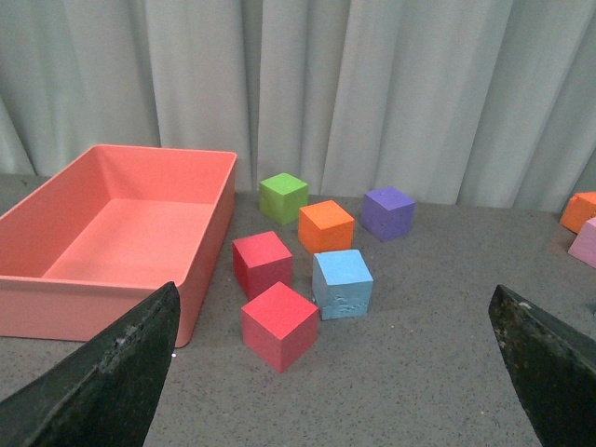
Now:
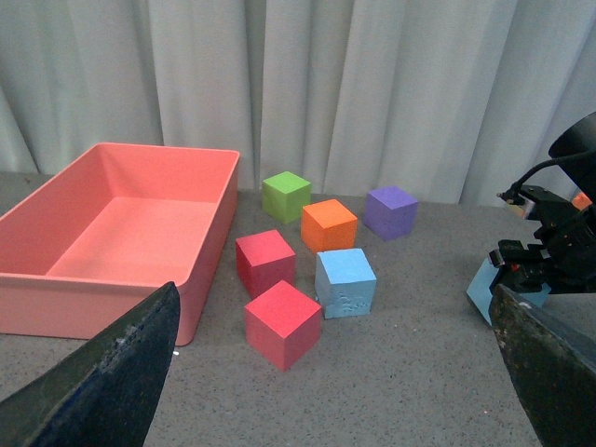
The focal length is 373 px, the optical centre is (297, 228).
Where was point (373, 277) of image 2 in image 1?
[370, 279]
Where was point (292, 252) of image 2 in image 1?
[289, 254]
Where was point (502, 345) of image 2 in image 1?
on the gripper
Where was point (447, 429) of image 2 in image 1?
[444, 430]
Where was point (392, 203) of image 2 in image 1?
[389, 204]
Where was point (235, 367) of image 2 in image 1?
[232, 369]
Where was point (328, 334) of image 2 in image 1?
[325, 335]
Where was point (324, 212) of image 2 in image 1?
[321, 213]
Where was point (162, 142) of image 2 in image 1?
[159, 144]
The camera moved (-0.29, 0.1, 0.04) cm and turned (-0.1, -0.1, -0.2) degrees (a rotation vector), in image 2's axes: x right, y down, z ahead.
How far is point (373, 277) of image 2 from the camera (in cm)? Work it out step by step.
In image 1: (370, 279)
Lens distortion: small
Without the rotation = (370, 279) rotated by (0.1, 0.1, 0.2) degrees = (370, 279)
Shift in x = 370 - 373 = -3 px, too small to triangulate
Depth by eye ≈ 43.9 cm
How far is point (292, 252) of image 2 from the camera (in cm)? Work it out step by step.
In image 1: (289, 254)
Lens distortion: small
Without the rotation = (289, 254) rotated by (0.1, 0.1, 0.2) degrees = (290, 253)
Shift in x = 290 - 292 = -2 px, too small to triangulate
Depth by eye ≈ 47.0 cm
